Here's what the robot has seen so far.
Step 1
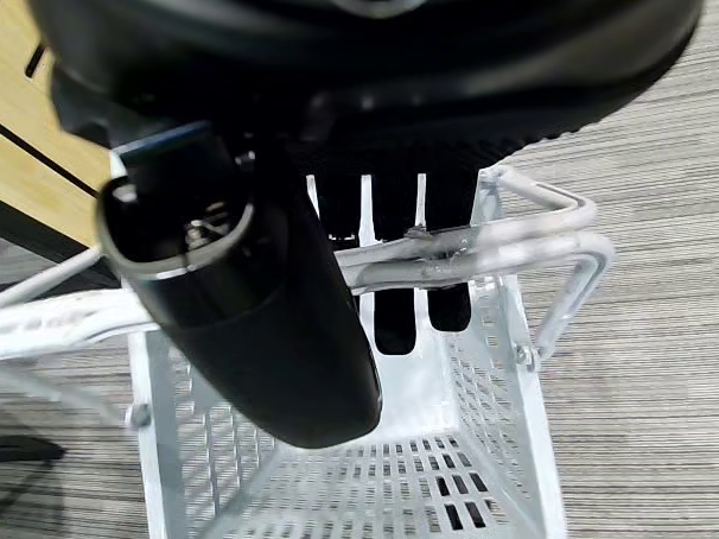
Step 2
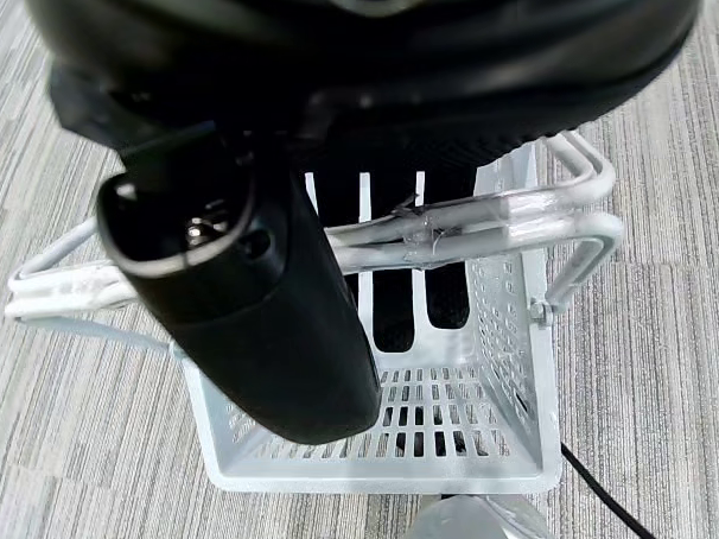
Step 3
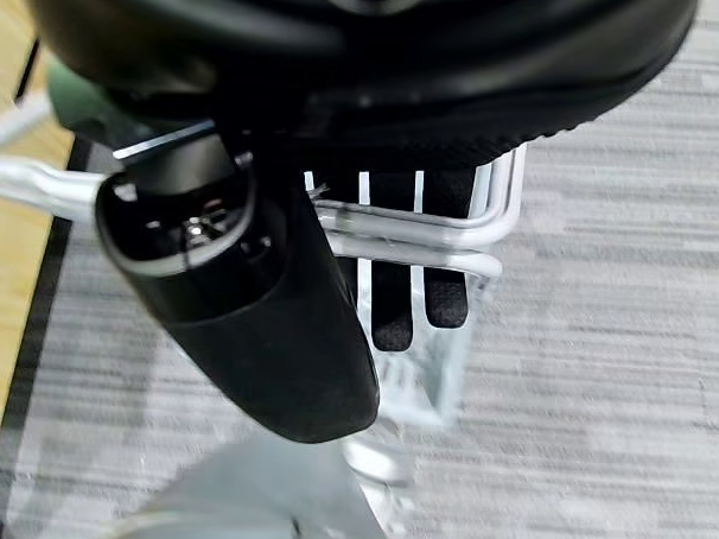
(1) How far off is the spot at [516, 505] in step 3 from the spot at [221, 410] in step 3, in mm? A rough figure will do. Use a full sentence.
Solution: In the real scene, the spot at [221, 410] in step 3 and the spot at [516, 505] in step 3 are separated by 503 millimetres, point to point.
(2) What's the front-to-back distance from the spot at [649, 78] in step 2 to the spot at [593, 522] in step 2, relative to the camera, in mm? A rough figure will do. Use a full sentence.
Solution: The depth of the spot at [593, 522] in step 2 exceeds that of the spot at [649, 78] in step 2 by 427 millimetres.
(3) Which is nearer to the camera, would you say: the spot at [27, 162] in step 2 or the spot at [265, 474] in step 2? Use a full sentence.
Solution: Between the spot at [265, 474] in step 2 and the spot at [27, 162] in step 2, the nearer to the camera turns out to be the spot at [265, 474] in step 2.
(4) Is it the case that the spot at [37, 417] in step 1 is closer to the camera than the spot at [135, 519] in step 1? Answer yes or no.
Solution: No
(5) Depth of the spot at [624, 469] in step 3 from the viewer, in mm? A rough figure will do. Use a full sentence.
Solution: The estimated depth of the spot at [624, 469] in step 3 from the camera is 541 millimetres.
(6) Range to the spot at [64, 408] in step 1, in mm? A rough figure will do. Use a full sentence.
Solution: The spot at [64, 408] in step 1 lies at roughly 803 millimetres from the camera.
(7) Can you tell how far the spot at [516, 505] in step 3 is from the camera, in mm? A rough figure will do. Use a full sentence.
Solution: The distance from the camera to the spot at [516, 505] in step 3 comes out to 538 millimetres.
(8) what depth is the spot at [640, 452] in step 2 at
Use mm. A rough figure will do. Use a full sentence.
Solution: The distance from the camera to the spot at [640, 452] in step 2 is 502 millimetres.
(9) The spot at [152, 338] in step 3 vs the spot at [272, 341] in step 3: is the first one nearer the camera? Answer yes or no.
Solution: No
